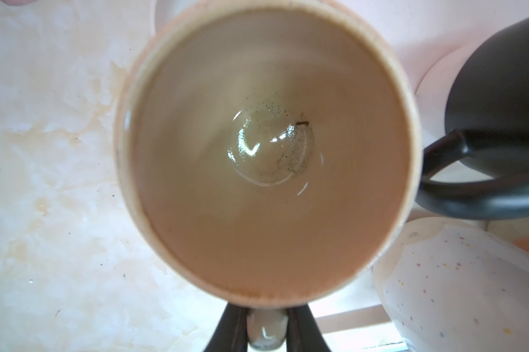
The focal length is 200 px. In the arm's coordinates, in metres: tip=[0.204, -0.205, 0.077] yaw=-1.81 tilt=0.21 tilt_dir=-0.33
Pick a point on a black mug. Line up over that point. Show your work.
Black mug: at (485, 91)
Spot straight below the gripper: (264, 286)
Offset right in the picture: about 0.102 m
Offset up in the picture: about 0.085 m
Picture right, in the arm's axes = (cos(yaw), sin(yaw)) = (cos(-1.81), sin(-1.81)) = (-0.237, -0.972)
Picture up, in the arm's axes = (-sin(yaw), cos(yaw)) = (0.972, -0.237)
Move = offset right * picture right + offset up * picture up = 0.102 * (-0.237, -0.972) + 0.085 * (0.972, -0.237) = (0.058, -0.119) m
Goal = tip + move = (0.204, -0.205) + (0.058, -0.119) = (0.262, -0.324) m
Length of the move = sqrt(0.058^2 + (-0.119)^2) = 0.132 m
Lined up before the move (within 0.02 m)? 0.132 >= 0.02, so no
